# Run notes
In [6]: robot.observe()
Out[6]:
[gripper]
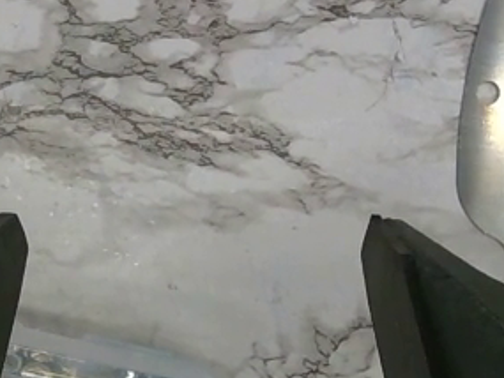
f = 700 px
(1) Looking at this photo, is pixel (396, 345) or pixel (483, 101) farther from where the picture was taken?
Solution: Pixel (483, 101).
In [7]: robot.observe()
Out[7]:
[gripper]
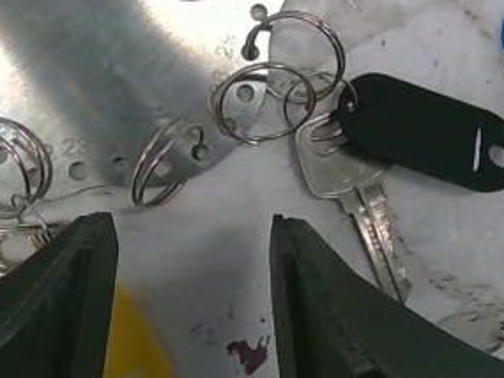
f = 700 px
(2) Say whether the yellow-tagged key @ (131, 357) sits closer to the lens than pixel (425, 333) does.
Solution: No.
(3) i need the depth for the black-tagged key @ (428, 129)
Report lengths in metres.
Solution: Roughly 0.171 meters.
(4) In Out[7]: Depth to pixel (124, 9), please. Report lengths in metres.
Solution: Roughly 0.160 meters.
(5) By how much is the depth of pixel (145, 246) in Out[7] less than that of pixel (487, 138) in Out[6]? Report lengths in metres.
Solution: 0.107 meters.
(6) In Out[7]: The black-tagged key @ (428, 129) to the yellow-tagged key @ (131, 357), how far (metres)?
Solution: Roughly 0.090 meters.
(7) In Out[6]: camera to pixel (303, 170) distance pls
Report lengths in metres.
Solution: Roughly 0.275 meters.
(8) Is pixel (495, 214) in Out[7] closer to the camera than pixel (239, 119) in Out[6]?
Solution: Yes.
